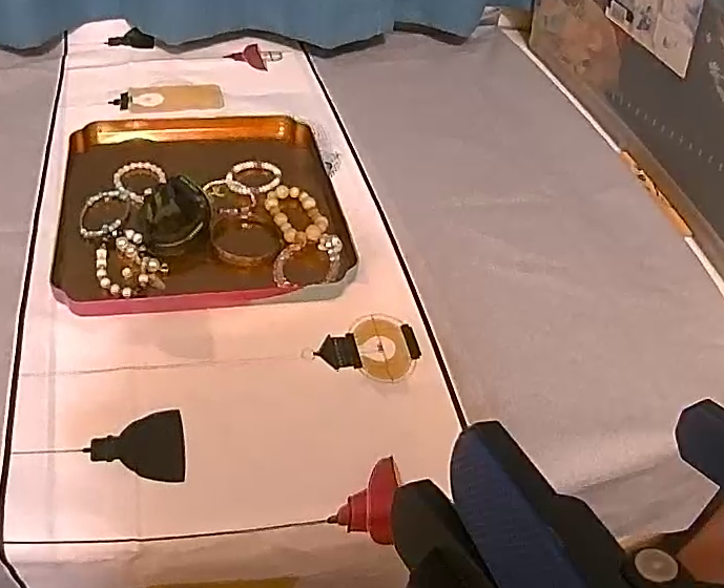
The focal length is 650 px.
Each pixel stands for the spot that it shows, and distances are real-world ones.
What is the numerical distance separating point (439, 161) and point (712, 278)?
33.2 centimetres

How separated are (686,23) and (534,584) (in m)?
0.679

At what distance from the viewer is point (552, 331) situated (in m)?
0.540

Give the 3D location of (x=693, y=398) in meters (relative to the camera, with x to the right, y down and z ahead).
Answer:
(0.299, 0.094, 0.515)

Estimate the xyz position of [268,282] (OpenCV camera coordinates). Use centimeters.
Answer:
(-7.6, -0.9, 52.5)

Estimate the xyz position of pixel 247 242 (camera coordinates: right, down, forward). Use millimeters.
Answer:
(-99, -45, 552)

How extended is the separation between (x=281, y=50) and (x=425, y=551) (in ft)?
2.614

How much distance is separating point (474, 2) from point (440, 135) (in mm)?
255

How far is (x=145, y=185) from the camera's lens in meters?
0.587

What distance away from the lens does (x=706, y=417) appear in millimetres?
167

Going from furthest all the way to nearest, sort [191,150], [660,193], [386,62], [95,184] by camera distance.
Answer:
[386,62]
[660,193]
[191,150]
[95,184]

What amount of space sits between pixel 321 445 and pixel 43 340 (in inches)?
8.78

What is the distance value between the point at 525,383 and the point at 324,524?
0.646 ft

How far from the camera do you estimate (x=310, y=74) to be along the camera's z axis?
77.9 centimetres

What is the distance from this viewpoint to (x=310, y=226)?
0.558m

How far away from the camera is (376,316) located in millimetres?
521

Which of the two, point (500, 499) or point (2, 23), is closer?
point (500, 499)

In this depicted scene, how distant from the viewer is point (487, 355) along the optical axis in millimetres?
513

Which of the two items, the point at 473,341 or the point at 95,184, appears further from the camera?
the point at 95,184

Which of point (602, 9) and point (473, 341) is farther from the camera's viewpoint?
point (602, 9)

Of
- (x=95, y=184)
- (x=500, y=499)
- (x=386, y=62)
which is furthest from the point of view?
(x=386, y=62)

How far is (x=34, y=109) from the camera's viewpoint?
25.55 inches

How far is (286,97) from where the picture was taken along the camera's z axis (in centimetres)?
73.4
